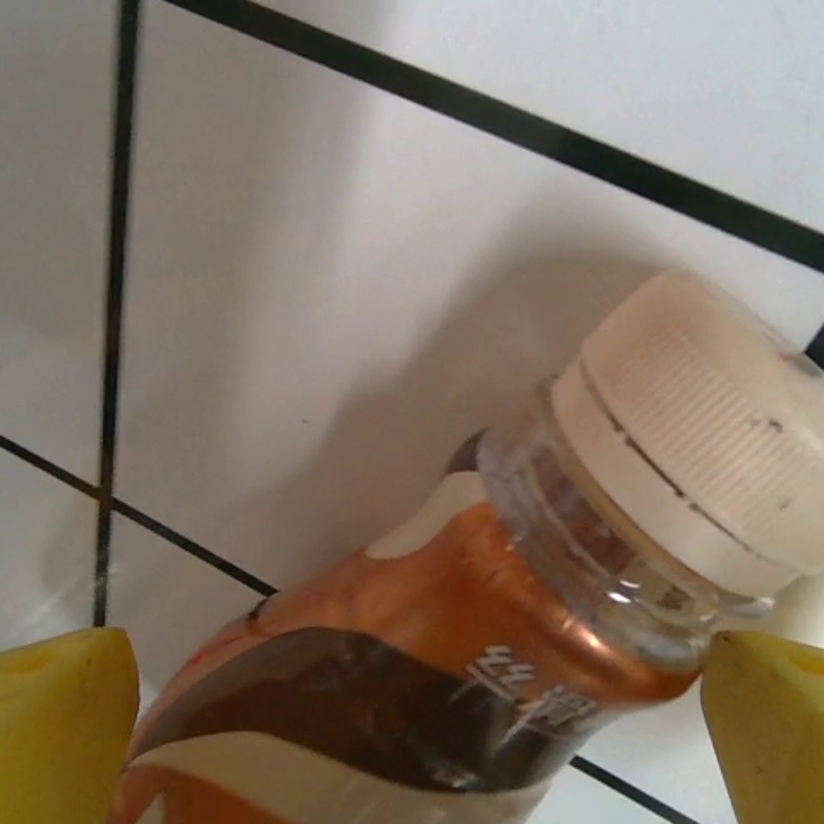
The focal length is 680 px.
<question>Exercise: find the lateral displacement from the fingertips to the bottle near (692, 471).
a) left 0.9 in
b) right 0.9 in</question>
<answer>b) right 0.9 in</answer>
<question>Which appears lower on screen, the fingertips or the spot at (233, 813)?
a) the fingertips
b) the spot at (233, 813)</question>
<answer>b) the spot at (233, 813)</answer>
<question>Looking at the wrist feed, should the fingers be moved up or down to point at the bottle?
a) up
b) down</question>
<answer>a) up</answer>
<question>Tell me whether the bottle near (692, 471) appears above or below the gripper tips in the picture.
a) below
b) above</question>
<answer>b) above</answer>
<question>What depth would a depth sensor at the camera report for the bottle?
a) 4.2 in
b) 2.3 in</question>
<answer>b) 2.3 in</answer>
